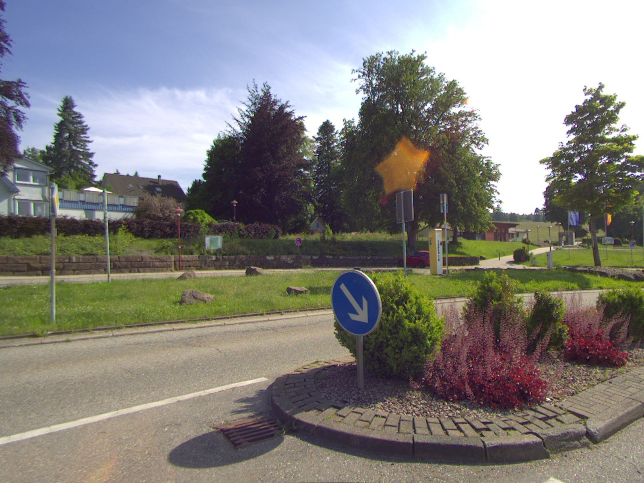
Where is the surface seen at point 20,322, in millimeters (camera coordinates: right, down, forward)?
(-5321, 1378, 7193)

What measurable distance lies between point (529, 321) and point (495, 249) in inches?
2115

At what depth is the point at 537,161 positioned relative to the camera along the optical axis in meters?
23.4

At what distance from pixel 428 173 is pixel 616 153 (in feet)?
59.3

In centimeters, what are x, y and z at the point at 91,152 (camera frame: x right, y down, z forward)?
(-4237, -1572, 7468)

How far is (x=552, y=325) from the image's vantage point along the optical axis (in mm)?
5170

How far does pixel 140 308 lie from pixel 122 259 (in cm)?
1425

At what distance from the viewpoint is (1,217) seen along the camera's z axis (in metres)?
28.7

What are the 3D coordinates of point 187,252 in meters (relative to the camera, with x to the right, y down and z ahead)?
(-8.40, 0.67, 25.14)

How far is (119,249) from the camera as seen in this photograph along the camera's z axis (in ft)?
70.3

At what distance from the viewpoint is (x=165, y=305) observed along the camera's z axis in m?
8.83

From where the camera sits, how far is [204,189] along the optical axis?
65479 mm

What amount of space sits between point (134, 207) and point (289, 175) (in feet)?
94.1

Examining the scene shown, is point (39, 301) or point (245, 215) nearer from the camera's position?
point (39, 301)

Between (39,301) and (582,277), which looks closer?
(39,301)

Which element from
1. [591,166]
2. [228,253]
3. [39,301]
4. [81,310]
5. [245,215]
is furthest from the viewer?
[245,215]

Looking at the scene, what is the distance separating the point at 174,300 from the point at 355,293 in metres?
7.21

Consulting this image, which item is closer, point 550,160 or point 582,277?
point 582,277

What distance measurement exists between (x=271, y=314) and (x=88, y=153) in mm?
74862

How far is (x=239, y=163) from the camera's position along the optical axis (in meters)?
66.8

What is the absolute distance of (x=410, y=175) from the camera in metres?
40.5

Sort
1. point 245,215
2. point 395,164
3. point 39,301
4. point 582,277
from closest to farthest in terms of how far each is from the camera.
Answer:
point 39,301, point 582,277, point 395,164, point 245,215

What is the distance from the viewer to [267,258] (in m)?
28.3
